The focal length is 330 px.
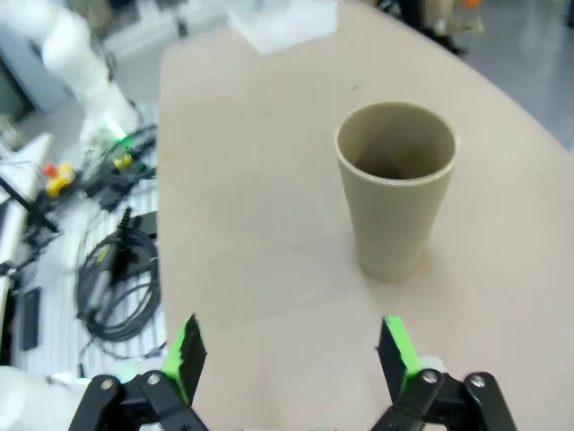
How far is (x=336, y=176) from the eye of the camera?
0.403 m

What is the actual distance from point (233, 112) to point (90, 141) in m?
0.513

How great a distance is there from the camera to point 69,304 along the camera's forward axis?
1.793 feet

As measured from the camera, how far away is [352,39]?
0.611m

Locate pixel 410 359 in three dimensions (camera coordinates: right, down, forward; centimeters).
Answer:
(4.0, 4.5, 9.8)

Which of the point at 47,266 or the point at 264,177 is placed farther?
the point at 47,266

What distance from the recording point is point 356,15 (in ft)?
2.260

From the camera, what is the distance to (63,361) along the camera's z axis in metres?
0.474

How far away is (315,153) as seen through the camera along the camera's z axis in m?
0.433

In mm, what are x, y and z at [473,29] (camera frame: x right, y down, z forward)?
(1525, -1635, 2064)

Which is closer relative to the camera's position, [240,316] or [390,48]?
[240,316]

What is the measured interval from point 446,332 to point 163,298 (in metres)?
0.307

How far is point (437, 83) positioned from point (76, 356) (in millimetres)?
805

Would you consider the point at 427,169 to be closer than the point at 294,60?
Yes

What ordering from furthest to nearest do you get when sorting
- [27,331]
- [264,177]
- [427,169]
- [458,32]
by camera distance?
[458,32], [27,331], [264,177], [427,169]

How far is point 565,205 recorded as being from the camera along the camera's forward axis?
0.307 meters

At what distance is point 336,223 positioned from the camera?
364 mm

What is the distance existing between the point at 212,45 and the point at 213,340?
74.1 cm

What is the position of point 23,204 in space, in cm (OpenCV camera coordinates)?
(-51.5, -4.0, 47.7)

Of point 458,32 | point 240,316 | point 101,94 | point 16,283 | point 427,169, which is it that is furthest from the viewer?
point 458,32

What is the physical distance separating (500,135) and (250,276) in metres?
0.394

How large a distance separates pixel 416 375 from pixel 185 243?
34.8 centimetres

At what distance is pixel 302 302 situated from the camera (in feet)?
1.051
